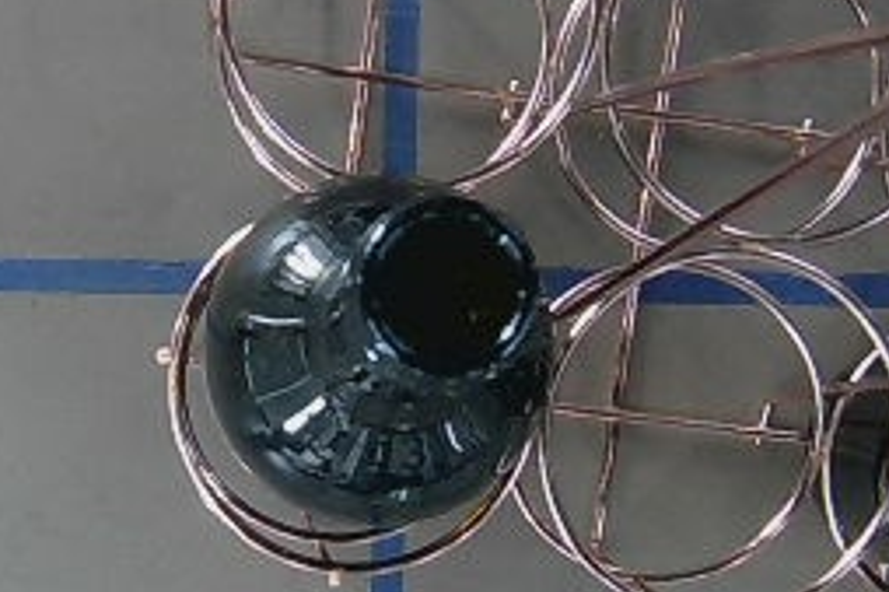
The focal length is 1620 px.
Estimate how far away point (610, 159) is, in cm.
47.9
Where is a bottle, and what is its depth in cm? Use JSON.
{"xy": [376, 338], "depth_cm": 23.0}
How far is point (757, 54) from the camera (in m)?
0.472
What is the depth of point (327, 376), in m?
0.300
